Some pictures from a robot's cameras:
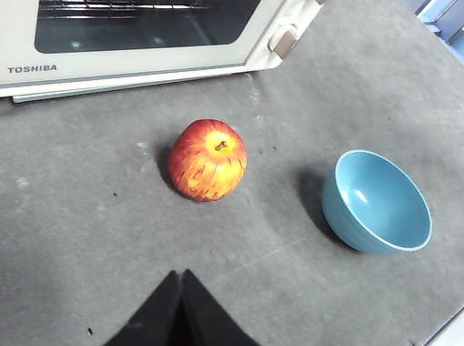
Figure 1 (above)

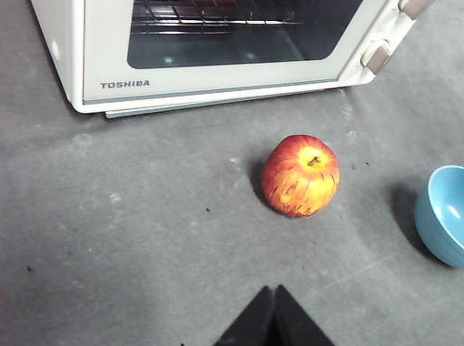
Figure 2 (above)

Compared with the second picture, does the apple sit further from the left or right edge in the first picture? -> right
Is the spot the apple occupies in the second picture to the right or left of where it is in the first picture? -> right
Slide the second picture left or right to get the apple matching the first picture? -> left
